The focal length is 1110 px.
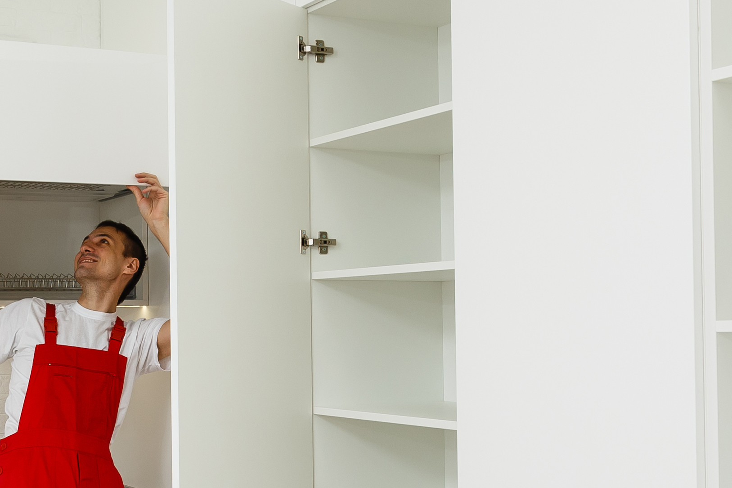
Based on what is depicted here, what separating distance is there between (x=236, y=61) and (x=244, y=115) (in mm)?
113

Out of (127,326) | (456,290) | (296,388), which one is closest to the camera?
(456,290)

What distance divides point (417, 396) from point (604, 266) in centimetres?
106

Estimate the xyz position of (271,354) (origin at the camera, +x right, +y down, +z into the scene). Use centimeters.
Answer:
(-21, 25, 244)

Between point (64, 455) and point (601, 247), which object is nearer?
point (601, 247)

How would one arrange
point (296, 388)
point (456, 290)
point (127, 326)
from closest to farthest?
point (456, 290), point (296, 388), point (127, 326)

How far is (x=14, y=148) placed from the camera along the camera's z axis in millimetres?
2752

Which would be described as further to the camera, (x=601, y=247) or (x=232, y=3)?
(x=232, y=3)

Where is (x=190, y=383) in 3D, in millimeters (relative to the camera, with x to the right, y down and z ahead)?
(-352, 281, 2206)

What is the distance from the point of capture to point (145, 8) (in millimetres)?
3426

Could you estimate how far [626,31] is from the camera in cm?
180

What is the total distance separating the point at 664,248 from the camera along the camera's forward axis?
1.71 meters

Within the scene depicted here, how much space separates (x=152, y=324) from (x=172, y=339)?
79 centimetres

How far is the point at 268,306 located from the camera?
8.00 ft

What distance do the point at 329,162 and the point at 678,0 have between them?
3.53 ft

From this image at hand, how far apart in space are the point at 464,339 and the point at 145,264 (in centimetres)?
146

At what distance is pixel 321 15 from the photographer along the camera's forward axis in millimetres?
2656

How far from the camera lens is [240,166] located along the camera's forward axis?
7.80 feet

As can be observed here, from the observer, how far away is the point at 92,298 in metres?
2.91

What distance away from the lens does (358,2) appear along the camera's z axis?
2588 mm

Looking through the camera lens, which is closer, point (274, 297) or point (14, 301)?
point (274, 297)

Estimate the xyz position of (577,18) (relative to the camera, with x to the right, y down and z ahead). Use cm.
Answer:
(34, -37, 189)

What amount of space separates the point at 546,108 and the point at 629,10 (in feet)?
0.74
